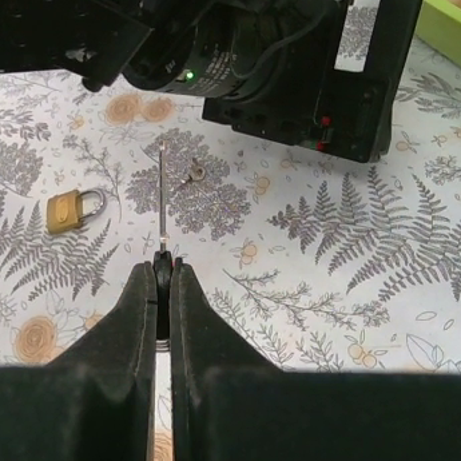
The brass padlock at pixel (66, 211), length end to end?
A. 5.7 centimeters
B. 9.8 centimeters
C. 28.8 centimeters
D. 16.8 centimeters
=> A
